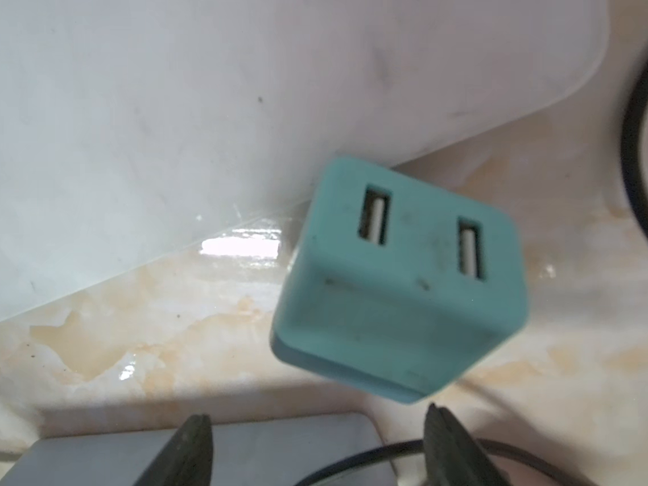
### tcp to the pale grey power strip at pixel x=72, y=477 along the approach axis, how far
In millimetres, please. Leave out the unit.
32

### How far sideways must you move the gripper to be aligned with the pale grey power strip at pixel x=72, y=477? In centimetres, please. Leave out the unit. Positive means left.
+10.0

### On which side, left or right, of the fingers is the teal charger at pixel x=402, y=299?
right

